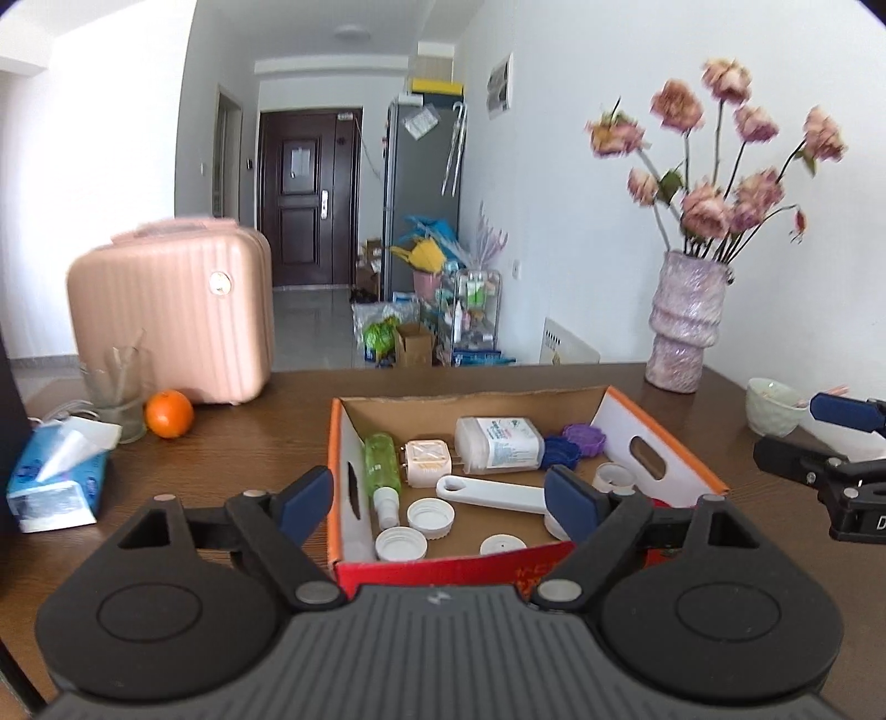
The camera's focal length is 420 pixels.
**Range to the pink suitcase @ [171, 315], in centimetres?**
about 44 centimetres

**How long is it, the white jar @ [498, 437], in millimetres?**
about 92 millimetres

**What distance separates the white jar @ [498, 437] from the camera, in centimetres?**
about 41 centimetres

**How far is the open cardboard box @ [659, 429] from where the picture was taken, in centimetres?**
about 38 centimetres

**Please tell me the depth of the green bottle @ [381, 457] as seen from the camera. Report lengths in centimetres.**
about 40 centimetres

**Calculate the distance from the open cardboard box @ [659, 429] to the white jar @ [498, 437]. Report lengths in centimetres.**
about 17 centimetres

